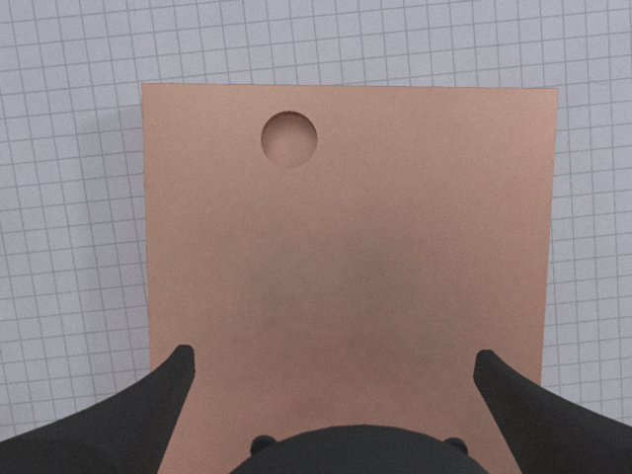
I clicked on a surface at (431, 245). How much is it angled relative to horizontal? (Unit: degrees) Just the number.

0

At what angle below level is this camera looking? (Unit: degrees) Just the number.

85

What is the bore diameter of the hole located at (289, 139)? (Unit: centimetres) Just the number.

2

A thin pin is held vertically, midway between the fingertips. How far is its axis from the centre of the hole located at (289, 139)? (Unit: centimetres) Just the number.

8

